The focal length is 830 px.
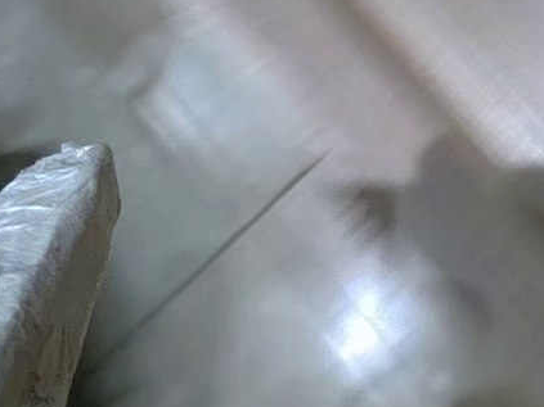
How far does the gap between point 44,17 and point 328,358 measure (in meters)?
0.36

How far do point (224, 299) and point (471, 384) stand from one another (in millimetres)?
201

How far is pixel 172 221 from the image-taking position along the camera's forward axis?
664 millimetres

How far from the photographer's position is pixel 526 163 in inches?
22.11

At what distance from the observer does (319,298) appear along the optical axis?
2.036 ft

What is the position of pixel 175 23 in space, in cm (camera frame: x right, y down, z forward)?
(-7.2, -13.9, 65.8)

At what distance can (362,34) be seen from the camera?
603mm

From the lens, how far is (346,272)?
24.10 inches

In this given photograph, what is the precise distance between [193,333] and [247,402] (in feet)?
0.23

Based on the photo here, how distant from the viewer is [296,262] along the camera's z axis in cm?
62.6

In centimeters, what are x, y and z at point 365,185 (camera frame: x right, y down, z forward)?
(7.1, -1.3, 60.5)

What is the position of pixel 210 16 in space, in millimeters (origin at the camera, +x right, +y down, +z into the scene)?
(-45, -144, 647)

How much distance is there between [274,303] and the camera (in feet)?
2.08

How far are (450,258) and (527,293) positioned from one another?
0.06 meters

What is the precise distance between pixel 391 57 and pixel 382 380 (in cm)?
23.9

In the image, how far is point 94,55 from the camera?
2.248 ft

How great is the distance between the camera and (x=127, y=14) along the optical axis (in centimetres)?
67.3
